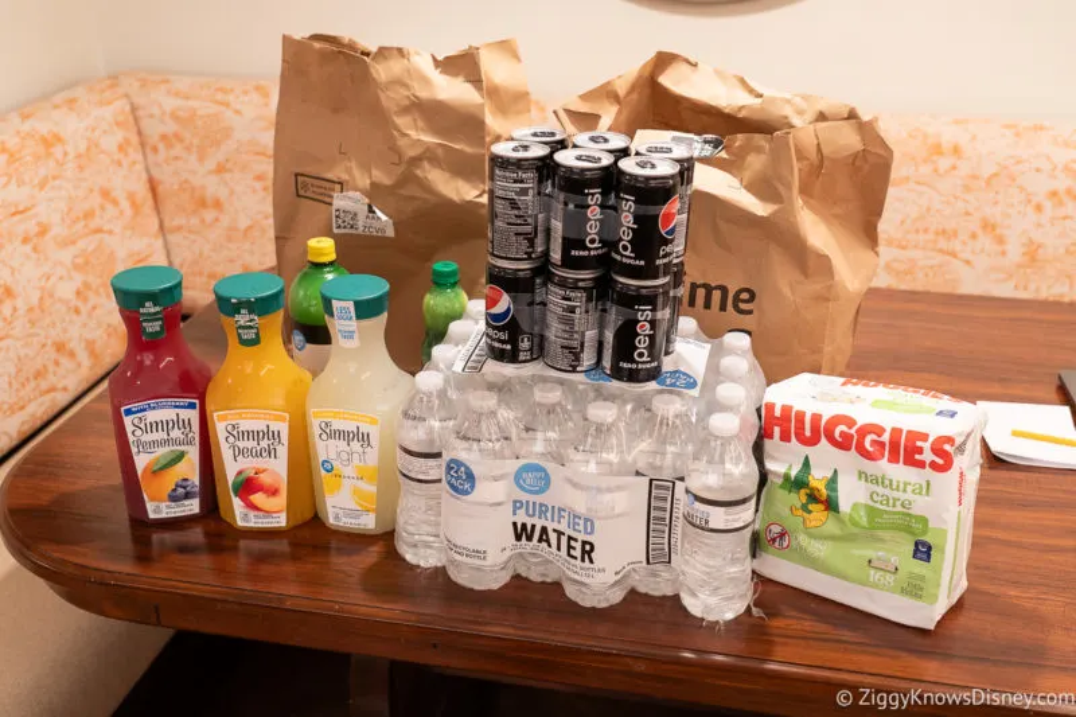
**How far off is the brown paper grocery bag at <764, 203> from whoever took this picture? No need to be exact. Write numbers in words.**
One hundred sixty-nine centimetres

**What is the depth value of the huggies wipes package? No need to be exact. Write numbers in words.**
One hundred fifty centimetres

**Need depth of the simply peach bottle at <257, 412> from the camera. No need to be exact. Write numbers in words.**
One hundred fifty-eight centimetres

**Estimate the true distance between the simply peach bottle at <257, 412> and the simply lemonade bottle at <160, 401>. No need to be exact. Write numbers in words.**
Ten centimetres

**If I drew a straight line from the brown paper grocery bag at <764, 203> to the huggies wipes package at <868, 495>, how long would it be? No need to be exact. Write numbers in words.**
Thirty-six centimetres

